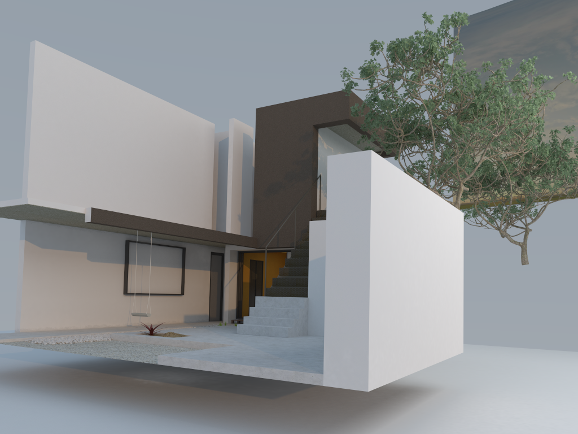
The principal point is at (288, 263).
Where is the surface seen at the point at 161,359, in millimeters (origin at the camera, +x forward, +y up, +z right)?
(6215, -1183, -1587)

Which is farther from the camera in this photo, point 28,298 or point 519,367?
point 519,367

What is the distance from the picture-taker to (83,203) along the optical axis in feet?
35.7

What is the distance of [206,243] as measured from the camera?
13825mm

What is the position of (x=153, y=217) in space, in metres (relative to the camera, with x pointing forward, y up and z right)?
(12.60, 1.18, -3.43)

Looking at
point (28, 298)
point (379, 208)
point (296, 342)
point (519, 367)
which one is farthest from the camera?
point (519, 367)

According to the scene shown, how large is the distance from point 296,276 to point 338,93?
187 inches

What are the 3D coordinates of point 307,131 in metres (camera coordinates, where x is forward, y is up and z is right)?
(12.51, 3.32, 0.46)

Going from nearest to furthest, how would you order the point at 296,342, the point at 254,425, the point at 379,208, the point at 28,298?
the point at 379,208, the point at 254,425, the point at 296,342, the point at 28,298

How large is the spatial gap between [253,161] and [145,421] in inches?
460

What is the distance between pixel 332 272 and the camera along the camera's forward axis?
507 cm

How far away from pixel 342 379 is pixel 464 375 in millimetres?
5982

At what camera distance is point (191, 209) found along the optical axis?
45.3 ft

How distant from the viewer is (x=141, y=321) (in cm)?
1225

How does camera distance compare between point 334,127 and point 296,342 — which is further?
point 334,127

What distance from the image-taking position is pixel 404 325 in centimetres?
574

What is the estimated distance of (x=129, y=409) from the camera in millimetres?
6509

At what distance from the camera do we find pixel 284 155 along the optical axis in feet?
42.1

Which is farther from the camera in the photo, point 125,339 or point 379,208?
point 125,339

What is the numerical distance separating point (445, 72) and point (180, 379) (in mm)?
7127

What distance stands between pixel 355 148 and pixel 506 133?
215 inches

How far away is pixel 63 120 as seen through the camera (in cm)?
1047

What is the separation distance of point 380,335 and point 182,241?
9033mm
